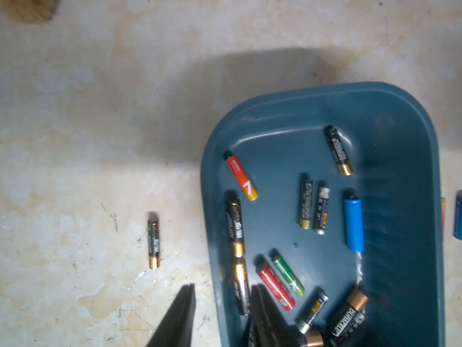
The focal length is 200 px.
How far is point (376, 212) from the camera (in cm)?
18.7
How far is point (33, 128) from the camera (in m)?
0.18
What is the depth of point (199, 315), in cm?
20.3
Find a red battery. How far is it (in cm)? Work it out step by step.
Position in the image: (266, 273)
Edge pixels: (260, 265), (292, 309)
Apparent size = √((292 - 260)² + (309 - 265)²) = 54 px
Real size ≈ 5.0 cm
Distance from the camera = focal length × real size / apparent size = 200 × 5.0 / 54 = 18.5 cm
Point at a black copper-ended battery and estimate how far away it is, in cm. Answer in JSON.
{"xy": [232, 204], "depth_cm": 18.3}
